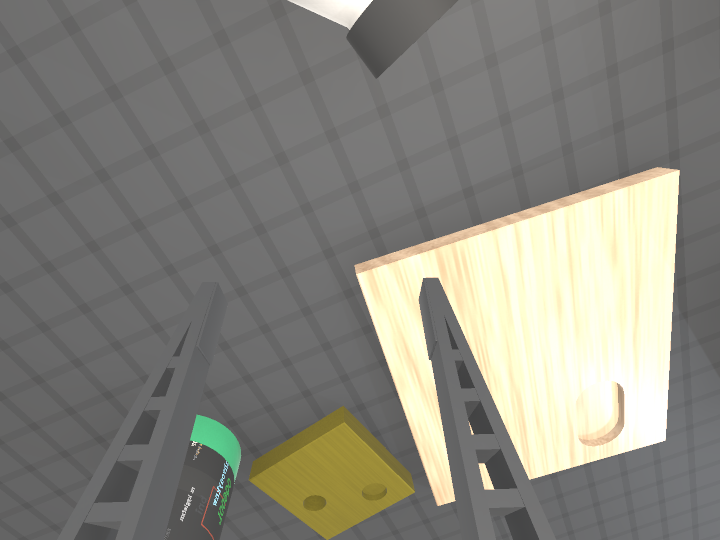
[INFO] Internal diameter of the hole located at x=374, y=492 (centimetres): 1.4
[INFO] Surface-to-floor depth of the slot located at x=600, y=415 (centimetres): 0.4
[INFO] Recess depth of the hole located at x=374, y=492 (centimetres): 0.3
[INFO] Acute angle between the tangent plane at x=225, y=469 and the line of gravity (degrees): 0
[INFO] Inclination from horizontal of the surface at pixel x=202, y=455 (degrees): 90
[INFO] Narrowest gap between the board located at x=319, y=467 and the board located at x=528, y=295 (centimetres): 0.9
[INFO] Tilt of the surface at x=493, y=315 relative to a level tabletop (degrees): 0
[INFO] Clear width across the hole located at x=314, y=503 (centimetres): 1.3
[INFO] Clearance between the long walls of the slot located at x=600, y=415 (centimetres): 2.5
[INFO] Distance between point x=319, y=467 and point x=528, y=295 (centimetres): 13.3
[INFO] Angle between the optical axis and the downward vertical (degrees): 23
